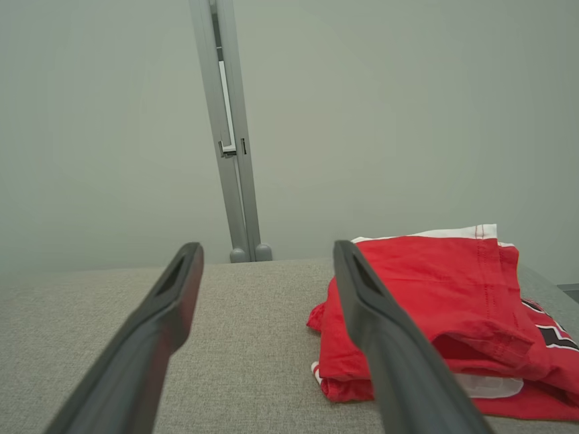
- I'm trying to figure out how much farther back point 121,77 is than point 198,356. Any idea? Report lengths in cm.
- 29.0 centimeters
